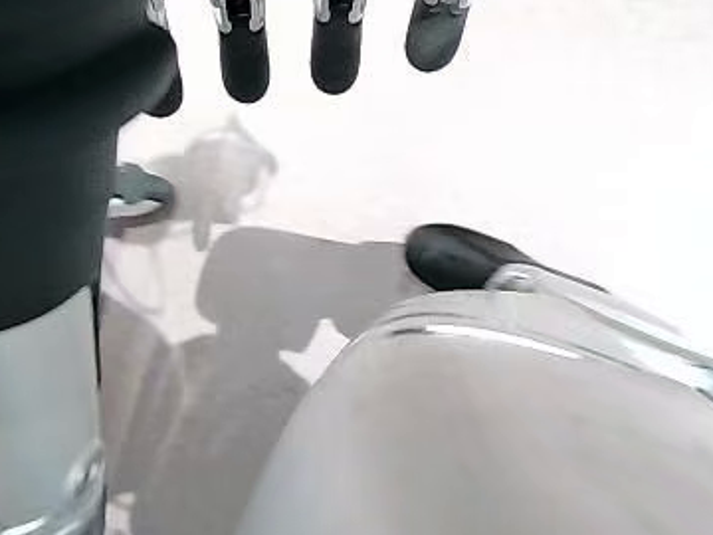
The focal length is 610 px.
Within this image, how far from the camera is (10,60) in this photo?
0.154 ft

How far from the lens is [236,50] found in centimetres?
14.3

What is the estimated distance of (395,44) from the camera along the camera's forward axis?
2.157ft

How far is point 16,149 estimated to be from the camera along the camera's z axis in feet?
0.163

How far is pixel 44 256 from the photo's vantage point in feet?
0.191
